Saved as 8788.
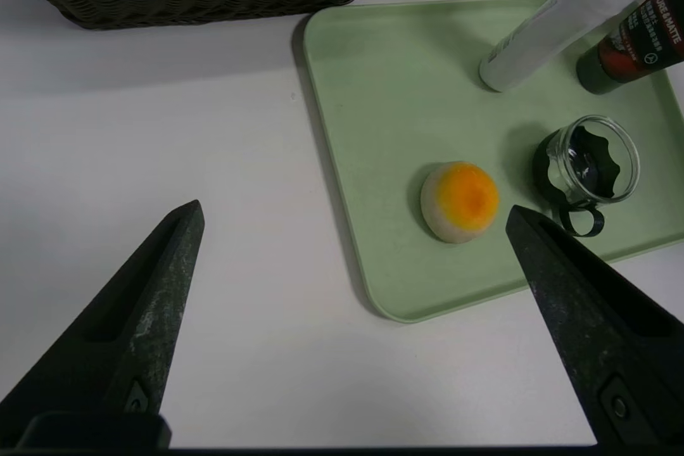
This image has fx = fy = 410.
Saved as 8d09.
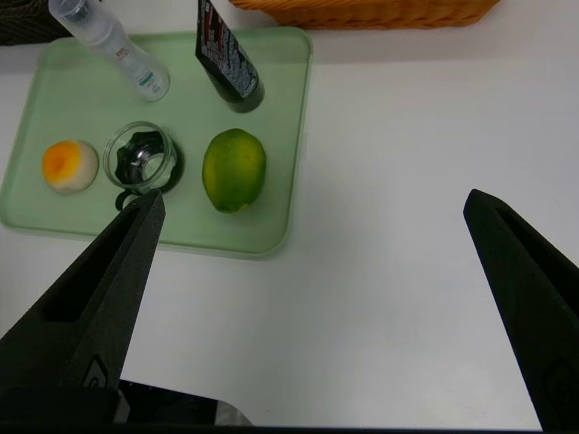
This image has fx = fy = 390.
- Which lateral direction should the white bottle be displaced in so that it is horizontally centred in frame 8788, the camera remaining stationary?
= left
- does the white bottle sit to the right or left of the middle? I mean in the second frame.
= left
